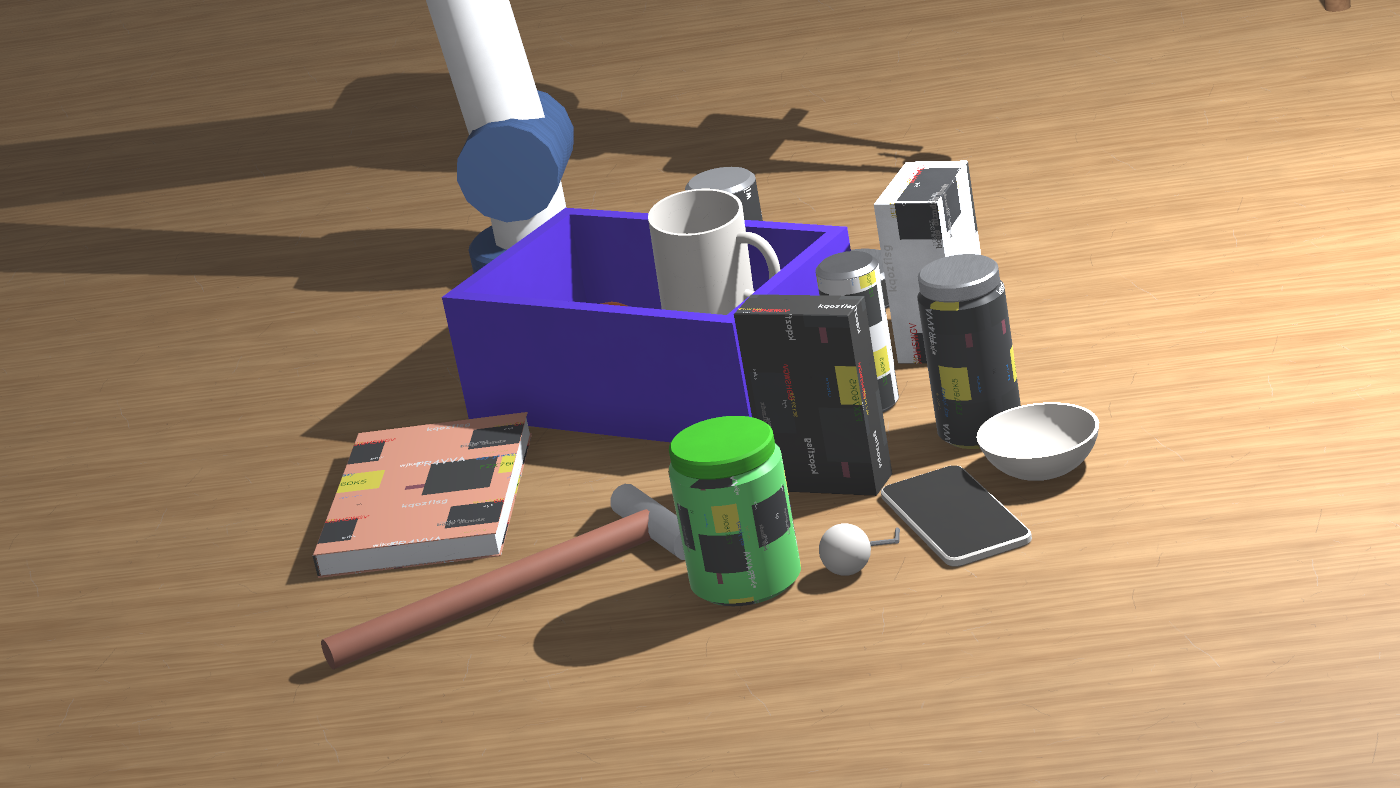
What depth does the camera see the hammer at <513, 577> at? Tell me briefly.
=> Approximately 7.7 ft.
The hammer at <513, 577> is how far from the book at <425, 496>? Tell me briefly.
=> About 0.6 ft apart.
Depth reading at the jar at <966, 345>? Answer in a sentence.
=> The jar at <966, 345> sits about 7.9 ft away.
The box at <816, 389> — depth? Tell me briefly.
=> Roughly 7.8 ft.
Give me the range from the camera to the book at <425, 496>. Answer in a sentence.
=> It's 8.2 ft away.
